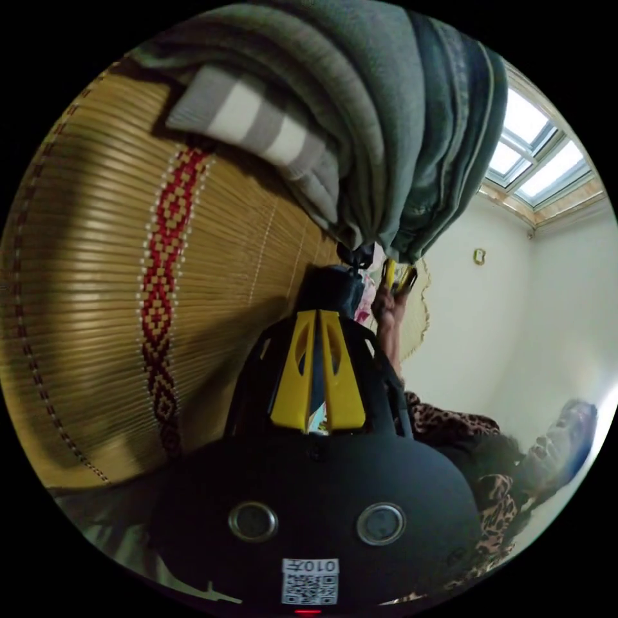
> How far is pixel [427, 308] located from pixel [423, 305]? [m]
0.059 meters.
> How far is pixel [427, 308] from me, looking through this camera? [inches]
66.7 inches.
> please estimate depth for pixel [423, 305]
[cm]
169.2 centimeters.
